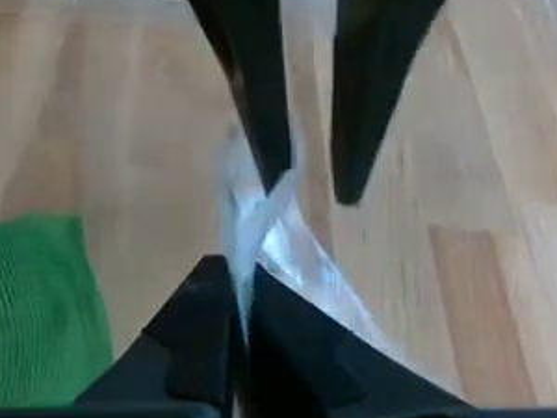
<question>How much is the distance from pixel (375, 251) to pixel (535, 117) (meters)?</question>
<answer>~0.134 meters</answer>
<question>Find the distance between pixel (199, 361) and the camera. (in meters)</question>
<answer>~0.069 meters</answer>
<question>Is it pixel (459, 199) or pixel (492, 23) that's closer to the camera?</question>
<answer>Pixel (459, 199)</answer>
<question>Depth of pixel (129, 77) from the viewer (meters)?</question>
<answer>~0.267 meters</answer>
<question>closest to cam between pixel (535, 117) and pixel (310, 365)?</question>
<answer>Pixel (310, 365)</answer>
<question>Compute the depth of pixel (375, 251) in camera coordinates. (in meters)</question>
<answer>~0.257 meters</answer>
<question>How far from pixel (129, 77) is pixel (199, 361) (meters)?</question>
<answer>~0.221 meters</answer>
